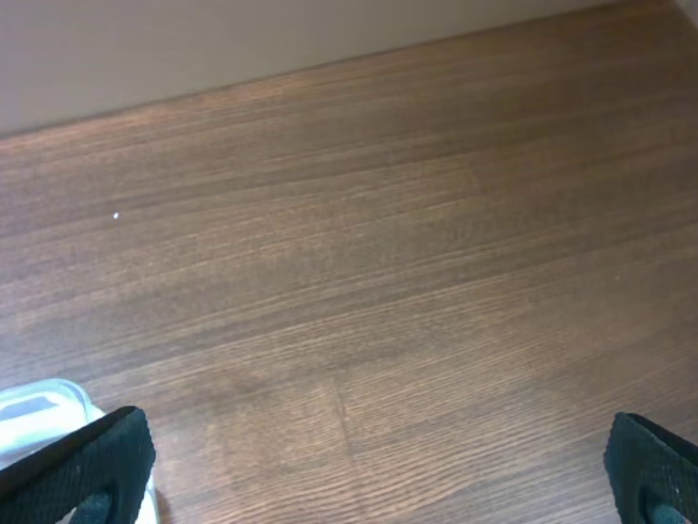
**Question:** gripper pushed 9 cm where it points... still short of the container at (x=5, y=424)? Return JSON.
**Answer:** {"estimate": true}

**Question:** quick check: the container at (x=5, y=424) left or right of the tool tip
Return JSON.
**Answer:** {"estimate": "left"}

